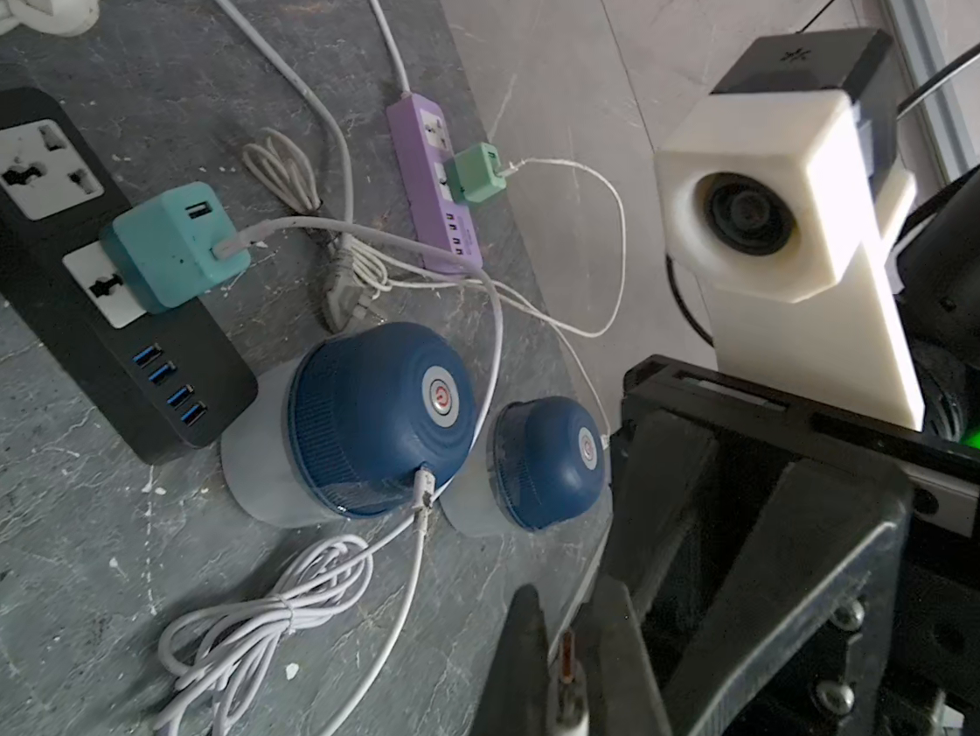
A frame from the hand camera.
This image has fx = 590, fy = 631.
How distant is the purple power strip at [417, 123] from the teal adapter at [160, 240]? Answer: Approximately 0.309 m.
How far from the camera would you say the purple power strip is? Answer: Approximately 0.526 m.
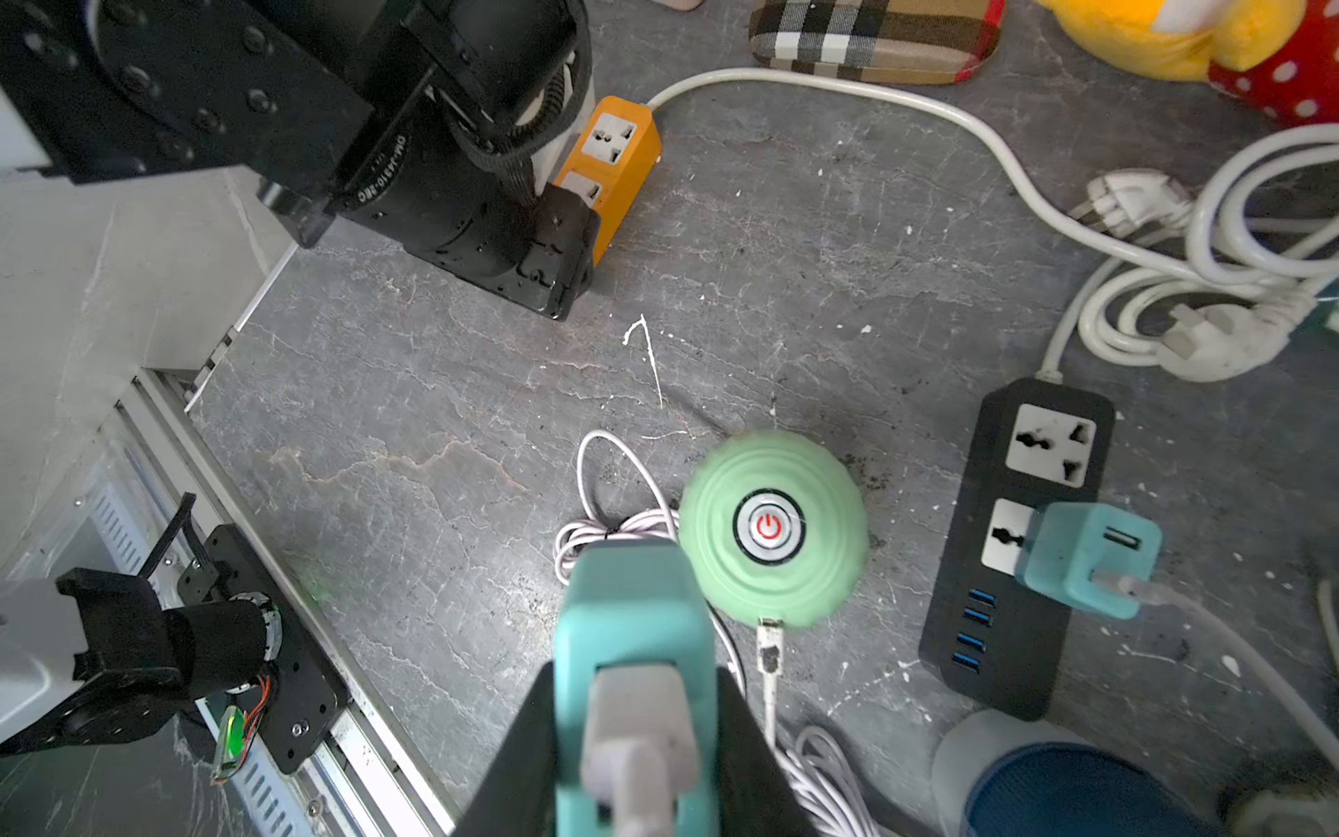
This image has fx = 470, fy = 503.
How distant is the teal adapter at [1085, 536] from the mint green grinder at [774, 536]? Answer: Approximately 0.132 m.
How far from the camera would you say the black power strip is? Answer: Approximately 0.235 m.
